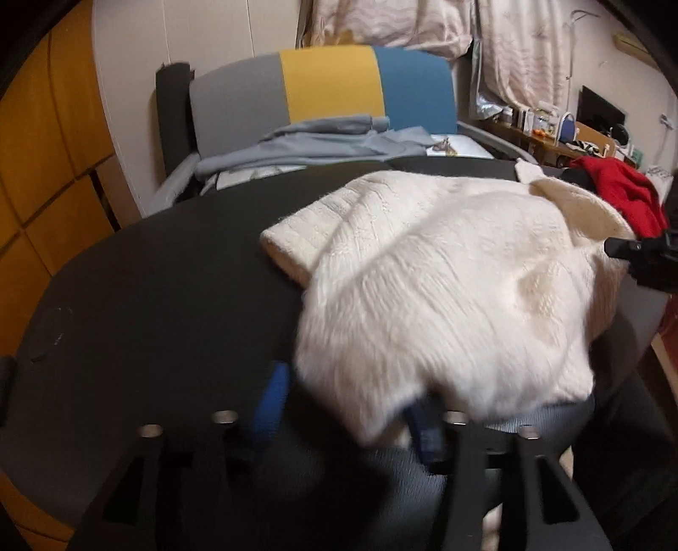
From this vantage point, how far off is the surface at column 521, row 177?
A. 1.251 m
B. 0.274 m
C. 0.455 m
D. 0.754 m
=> C.
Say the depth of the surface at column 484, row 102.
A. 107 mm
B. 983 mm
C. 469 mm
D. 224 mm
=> B.
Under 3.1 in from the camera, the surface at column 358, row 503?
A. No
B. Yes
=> A.
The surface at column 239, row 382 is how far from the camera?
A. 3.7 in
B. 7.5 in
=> B.
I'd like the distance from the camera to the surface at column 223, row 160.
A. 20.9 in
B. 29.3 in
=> B.
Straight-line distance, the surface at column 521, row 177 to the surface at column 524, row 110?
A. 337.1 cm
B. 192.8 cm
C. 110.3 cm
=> C.
